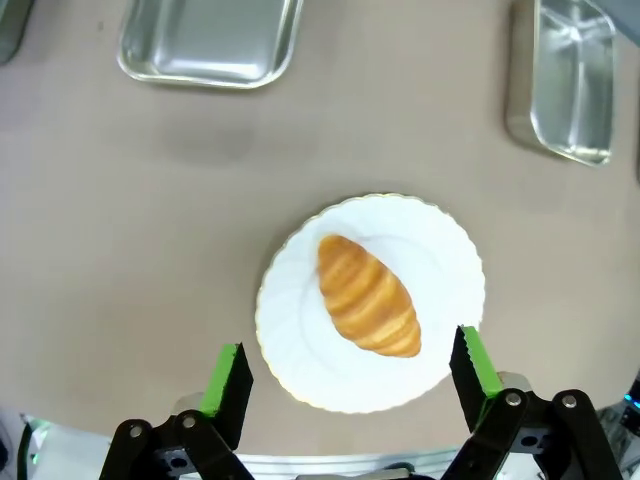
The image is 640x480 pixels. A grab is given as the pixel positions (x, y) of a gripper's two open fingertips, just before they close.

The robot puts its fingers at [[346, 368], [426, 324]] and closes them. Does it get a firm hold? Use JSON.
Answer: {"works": false, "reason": "off_balance"}

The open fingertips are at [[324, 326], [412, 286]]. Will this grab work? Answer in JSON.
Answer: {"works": true}

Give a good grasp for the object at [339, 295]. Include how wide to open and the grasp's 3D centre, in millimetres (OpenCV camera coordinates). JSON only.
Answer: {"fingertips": [[321, 324], [410, 279]], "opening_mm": 90, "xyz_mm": [42, 51, 320]}

